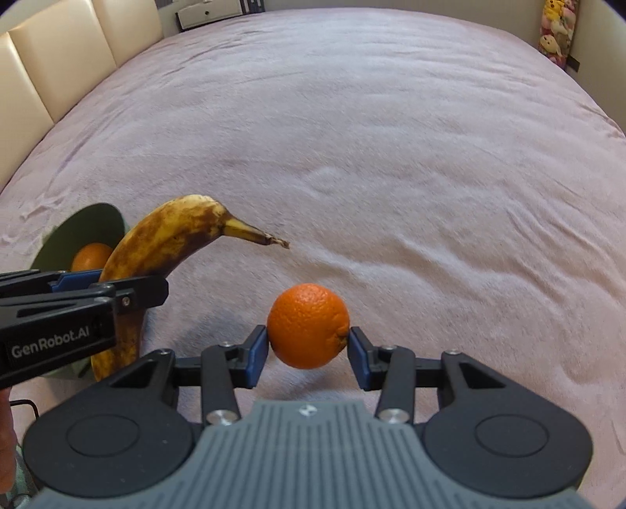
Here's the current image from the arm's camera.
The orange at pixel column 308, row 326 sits thirteen centimetres from the camera.
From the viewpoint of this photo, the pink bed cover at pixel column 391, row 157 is thirty-four centimetres away.
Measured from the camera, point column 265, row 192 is thirty-three centimetres away.
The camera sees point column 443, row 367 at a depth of eight centimetres.
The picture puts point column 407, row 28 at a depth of sixty-nine centimetres.
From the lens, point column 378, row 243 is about twenty-seven centimetres away.
